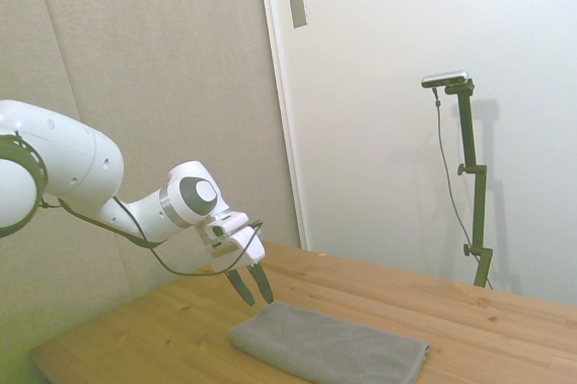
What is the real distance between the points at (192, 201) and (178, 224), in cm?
5.9
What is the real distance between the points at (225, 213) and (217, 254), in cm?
11.3
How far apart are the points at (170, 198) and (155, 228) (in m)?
0.071
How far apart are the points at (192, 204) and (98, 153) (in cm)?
22.8
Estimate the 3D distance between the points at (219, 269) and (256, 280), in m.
0.129
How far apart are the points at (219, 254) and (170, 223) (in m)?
0.171
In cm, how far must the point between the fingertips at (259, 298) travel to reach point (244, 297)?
4.3
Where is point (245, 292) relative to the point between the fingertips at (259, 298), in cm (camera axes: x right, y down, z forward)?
-3.5, -0.7, 2.8
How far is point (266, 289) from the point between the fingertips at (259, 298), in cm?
5.4
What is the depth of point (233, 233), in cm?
83.2
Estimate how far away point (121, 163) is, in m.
0.607
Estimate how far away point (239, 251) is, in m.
0.852
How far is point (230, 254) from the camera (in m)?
0.885
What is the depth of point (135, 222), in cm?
77.8
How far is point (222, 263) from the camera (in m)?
0.931
